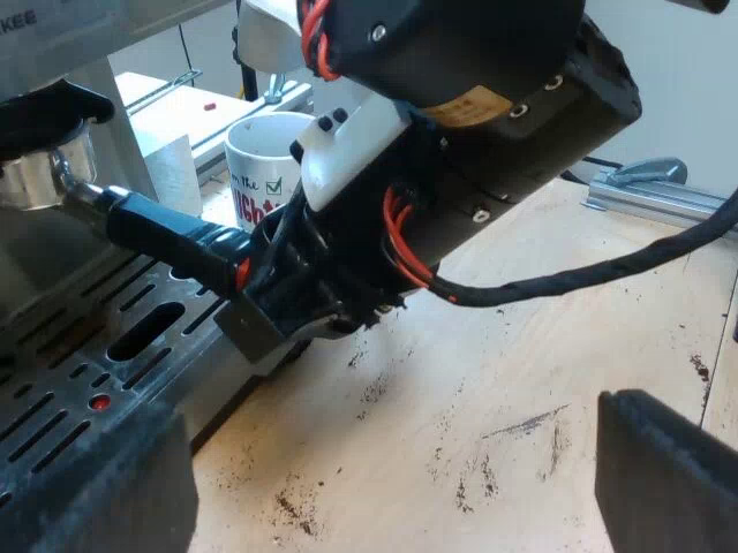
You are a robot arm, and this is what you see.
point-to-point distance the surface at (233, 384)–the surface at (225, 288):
11.9 centimetres
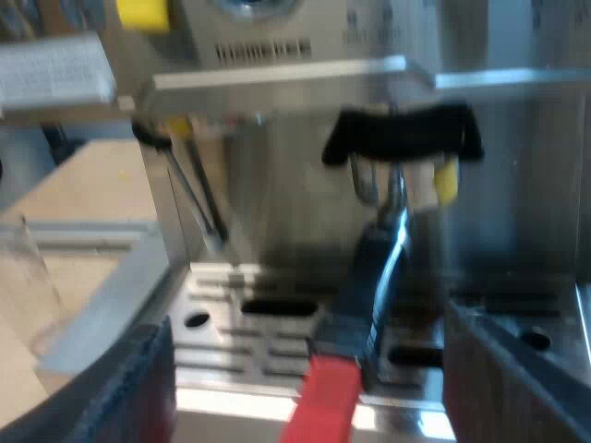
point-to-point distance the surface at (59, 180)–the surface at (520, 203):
64.1 centimetres
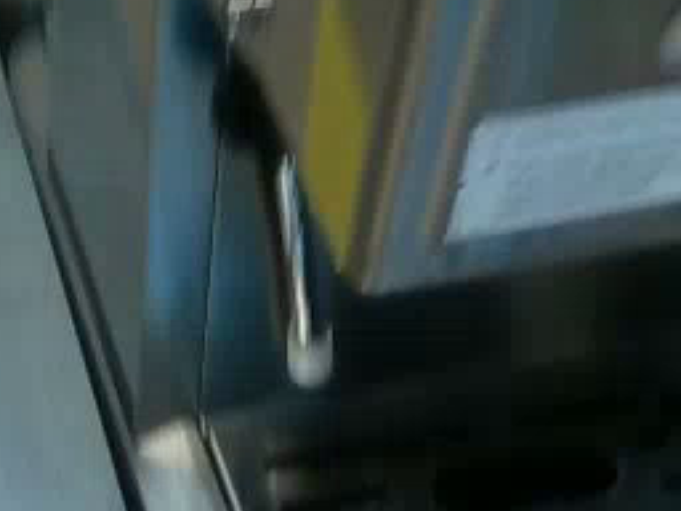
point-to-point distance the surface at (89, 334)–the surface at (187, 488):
6.8 centimetres
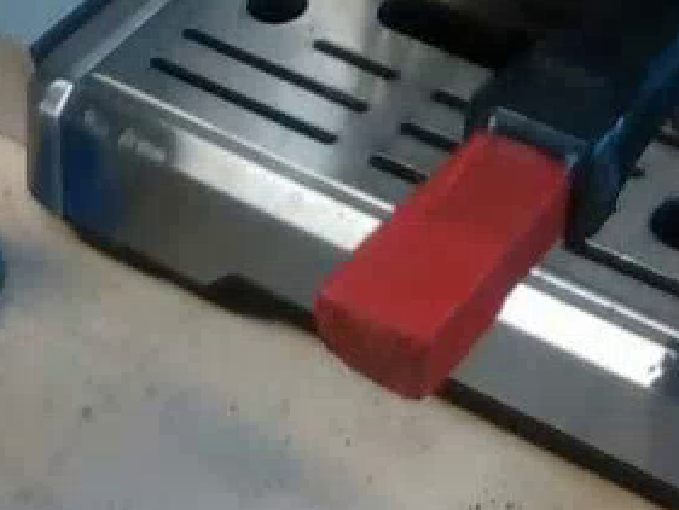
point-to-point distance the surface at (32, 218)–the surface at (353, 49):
12.2 centimetres
